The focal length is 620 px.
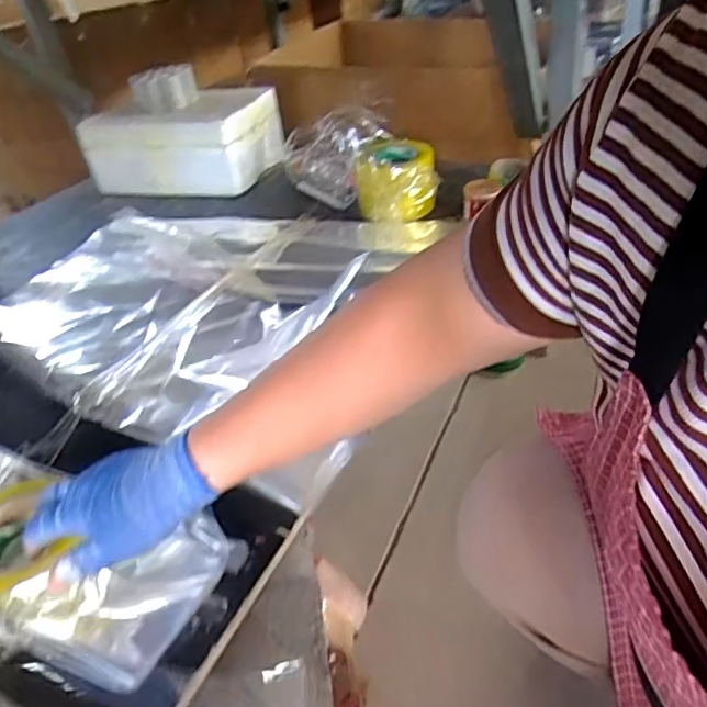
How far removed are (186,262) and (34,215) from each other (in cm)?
38.6

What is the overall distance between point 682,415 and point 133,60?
4.775ft

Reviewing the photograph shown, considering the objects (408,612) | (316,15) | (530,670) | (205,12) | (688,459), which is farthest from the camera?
(316,15)

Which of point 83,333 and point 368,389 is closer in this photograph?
point 368,389

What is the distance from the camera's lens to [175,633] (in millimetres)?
483

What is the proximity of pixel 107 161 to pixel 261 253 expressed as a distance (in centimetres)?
39.5

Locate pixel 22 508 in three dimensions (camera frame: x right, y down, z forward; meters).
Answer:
(-0.287, 0.135, 0.529)

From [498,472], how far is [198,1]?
1382 millimetres

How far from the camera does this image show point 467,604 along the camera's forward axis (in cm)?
77.5

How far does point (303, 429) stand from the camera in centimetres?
45.4

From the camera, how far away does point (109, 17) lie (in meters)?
1.204

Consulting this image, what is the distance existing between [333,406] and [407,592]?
0.460 meters

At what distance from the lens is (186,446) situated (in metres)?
0.450

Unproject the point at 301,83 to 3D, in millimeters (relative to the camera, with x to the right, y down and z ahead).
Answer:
(-98, -508, 1157)

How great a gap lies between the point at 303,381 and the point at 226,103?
0.871 meters

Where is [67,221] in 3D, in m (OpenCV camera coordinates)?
(-0.511, -0.237, 1.091)

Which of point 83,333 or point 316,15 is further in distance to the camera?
point 316,15

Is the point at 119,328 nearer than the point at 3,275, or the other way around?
the point at 119,328

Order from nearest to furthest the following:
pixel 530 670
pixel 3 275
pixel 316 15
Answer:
1. pixel 530 670
2. pixel 3 275
3. pixel 316 15

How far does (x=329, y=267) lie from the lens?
2.856ft

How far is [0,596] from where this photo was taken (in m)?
0.467

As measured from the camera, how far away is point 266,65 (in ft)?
3.647

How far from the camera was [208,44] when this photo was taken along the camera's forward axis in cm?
155.2
